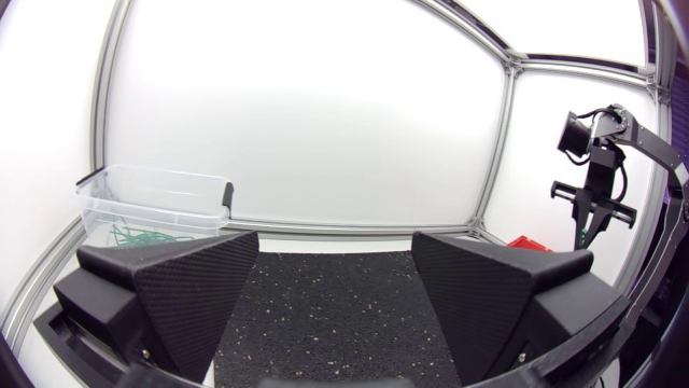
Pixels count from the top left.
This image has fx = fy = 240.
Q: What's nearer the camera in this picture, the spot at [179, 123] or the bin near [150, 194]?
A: the bin near [150, 194]
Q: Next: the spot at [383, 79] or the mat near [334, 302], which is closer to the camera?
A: the mat near [334, 302]
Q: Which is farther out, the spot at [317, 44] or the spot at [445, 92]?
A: the spot at [445, 92]
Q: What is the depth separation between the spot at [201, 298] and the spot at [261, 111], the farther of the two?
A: roughly 499 millimetres
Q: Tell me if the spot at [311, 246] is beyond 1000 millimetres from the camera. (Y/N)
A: N
